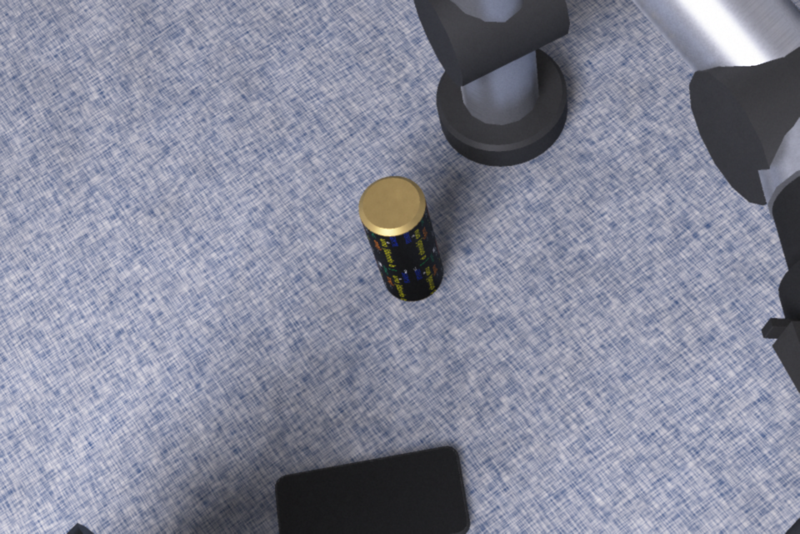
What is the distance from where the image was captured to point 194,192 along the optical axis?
1.177 meters

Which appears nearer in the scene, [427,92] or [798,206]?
[798,206]

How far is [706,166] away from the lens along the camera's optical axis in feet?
3.654

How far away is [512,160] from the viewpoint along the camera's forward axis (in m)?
1.129

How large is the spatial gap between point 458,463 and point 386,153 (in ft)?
0.996

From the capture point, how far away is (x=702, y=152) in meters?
1.120

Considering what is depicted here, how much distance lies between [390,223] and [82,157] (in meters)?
0.381

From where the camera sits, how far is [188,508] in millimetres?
1047

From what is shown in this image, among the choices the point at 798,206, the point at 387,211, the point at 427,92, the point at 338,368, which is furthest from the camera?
the point at 427,92

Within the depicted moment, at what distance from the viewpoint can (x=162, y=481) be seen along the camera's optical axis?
3.479 feet

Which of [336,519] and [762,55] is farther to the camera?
[336,519]

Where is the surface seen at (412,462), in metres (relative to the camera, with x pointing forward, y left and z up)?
(1.028, -0.010, -0.158)

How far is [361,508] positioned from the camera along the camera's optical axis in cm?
101.8

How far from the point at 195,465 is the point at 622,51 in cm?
53.6

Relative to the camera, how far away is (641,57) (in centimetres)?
117.1

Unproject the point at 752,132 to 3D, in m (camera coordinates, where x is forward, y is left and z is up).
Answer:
(0.720, -0.200, 0.076)

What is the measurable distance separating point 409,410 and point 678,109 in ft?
1.200
